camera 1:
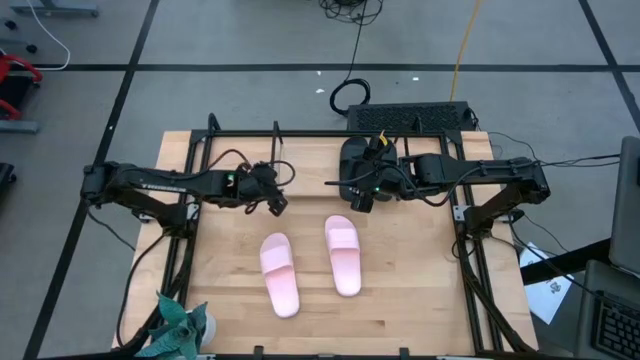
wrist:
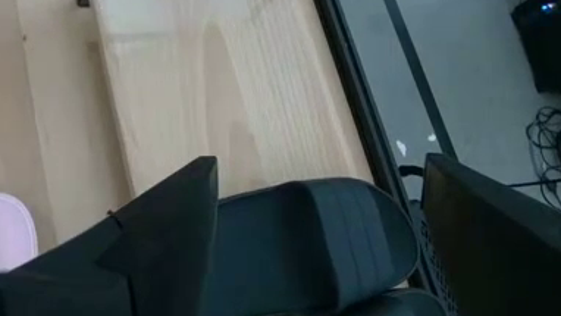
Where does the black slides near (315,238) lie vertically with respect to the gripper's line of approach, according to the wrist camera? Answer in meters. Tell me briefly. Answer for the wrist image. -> Looks like 0.150 m down.
